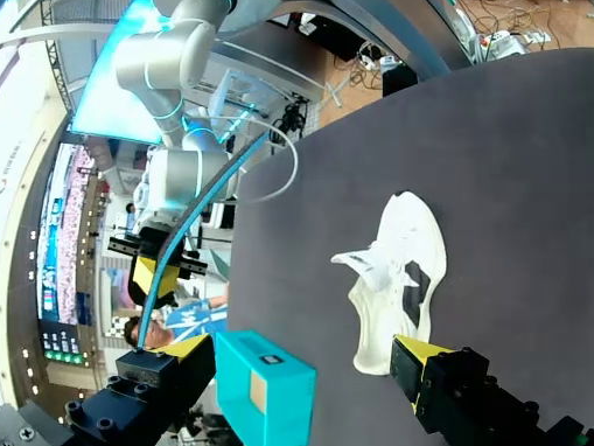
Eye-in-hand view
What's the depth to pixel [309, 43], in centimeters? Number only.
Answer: 186.2
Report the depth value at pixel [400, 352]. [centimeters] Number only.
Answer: 8.4
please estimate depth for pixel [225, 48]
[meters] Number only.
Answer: 1.475
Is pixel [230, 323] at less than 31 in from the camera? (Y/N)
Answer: N
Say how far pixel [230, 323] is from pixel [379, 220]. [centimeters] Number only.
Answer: 84.9
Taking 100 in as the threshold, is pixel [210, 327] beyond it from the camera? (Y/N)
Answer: N
